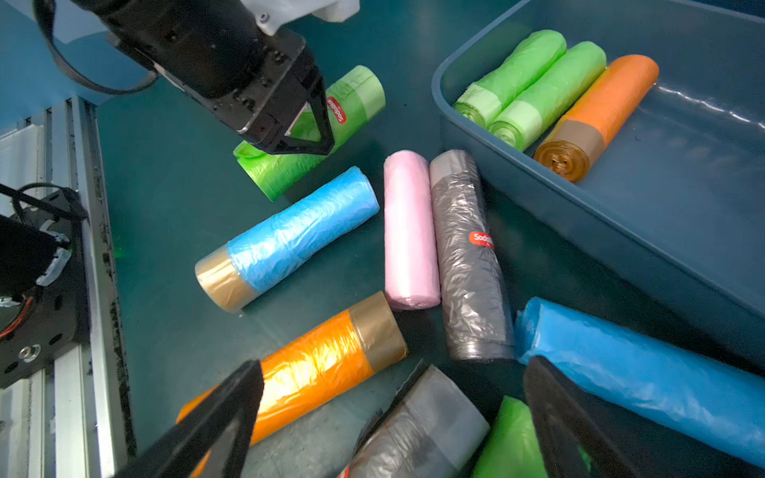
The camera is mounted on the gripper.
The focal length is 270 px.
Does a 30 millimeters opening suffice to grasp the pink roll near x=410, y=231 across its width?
no

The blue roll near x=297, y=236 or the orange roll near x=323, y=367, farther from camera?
the blue roll

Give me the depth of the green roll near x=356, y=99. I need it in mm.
245 millimeters

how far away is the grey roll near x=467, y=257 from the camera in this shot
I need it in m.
0.193 meters

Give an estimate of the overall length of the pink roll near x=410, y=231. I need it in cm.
13.4 centimeters

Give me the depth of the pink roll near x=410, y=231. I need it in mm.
216 millimeters

